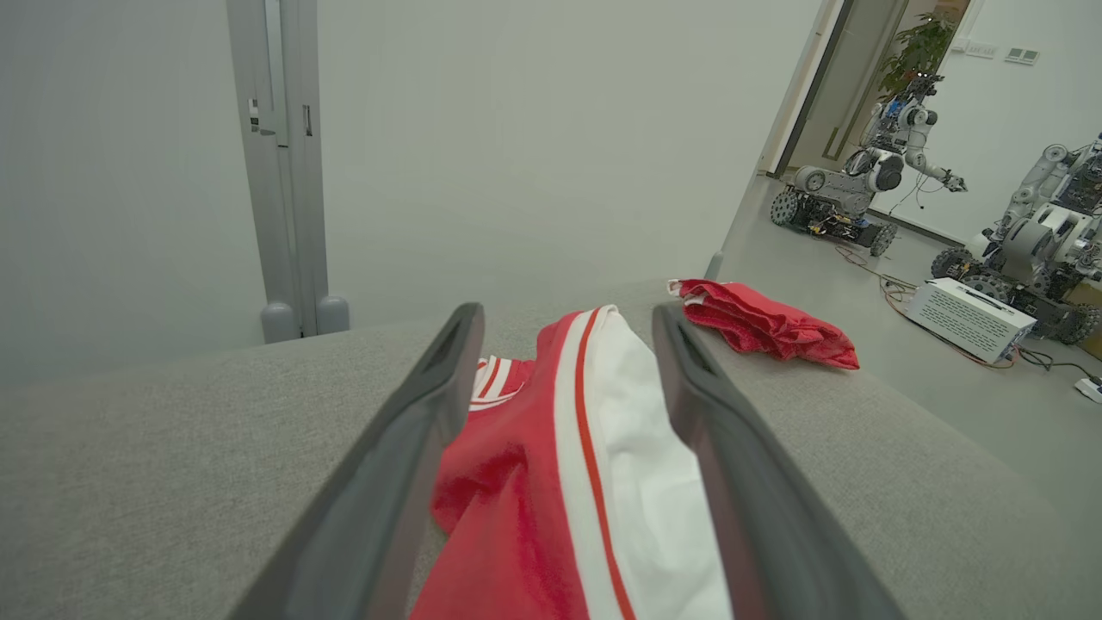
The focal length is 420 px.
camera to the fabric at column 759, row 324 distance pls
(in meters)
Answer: ~0.417 meters.
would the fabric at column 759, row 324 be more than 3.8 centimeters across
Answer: Yes.
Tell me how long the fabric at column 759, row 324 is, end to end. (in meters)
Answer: ~0.217 meters.
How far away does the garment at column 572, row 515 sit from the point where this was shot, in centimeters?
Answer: ~12.7 centimeters.
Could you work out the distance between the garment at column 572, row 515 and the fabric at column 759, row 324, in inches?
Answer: ~14.0 inches.
